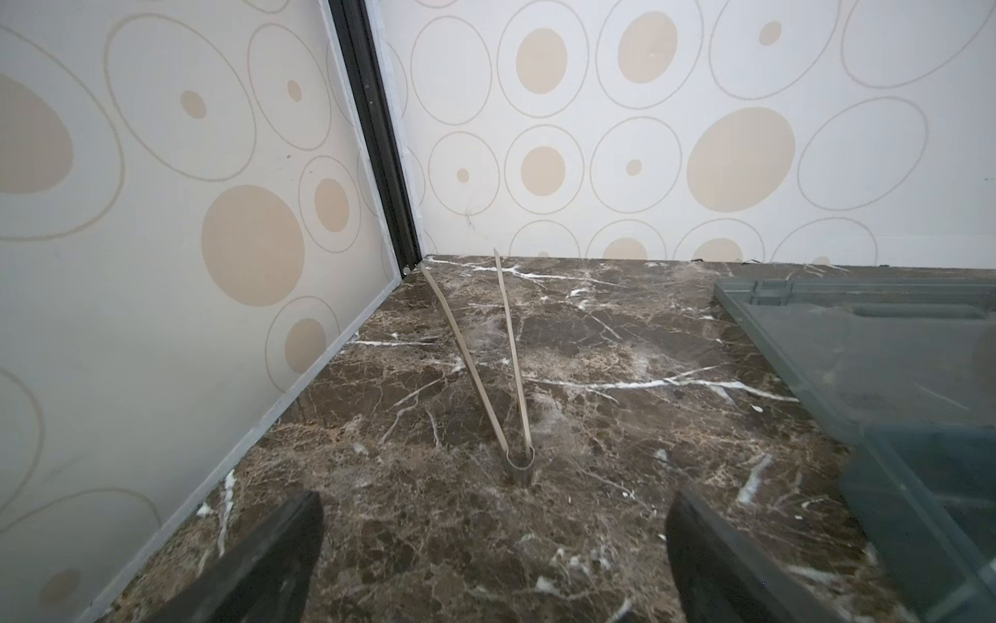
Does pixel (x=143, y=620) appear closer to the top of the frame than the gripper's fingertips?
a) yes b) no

b

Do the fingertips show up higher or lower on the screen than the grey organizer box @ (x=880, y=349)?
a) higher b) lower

b

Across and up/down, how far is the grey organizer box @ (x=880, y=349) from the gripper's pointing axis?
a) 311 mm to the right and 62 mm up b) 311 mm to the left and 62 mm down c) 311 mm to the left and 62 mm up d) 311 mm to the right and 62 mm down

d

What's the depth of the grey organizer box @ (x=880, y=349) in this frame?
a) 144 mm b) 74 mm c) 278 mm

c

